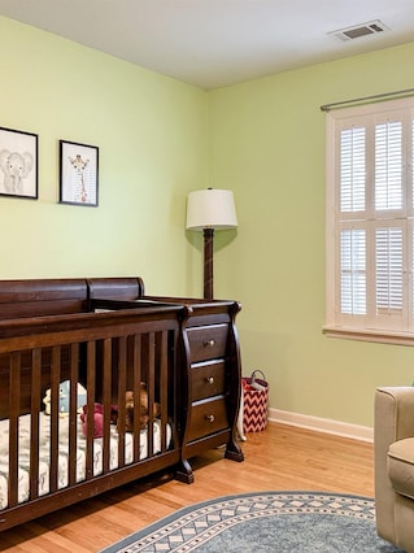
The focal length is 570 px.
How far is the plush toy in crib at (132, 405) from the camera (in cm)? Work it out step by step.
Opposite edges: (110, 422), (149, 397)
Physical size ≈ 21.8 cm
Size in pixels = √((149 − 110)² + (422 − 397)²) = 46 px
Depth = focal length × physical size / size in pixels = 570 × 21.8 / 46 = 270.1 cm
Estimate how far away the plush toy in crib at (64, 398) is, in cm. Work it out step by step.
Opposite edges: (42, 398), (87, 398)
Physical size ≈ 22.9 cm
Size in pixels = 87 − 42 = 45 px
Depth = focal length × physical size / size in pixels = 570 × 22.9 / 45 = 290.1 cm
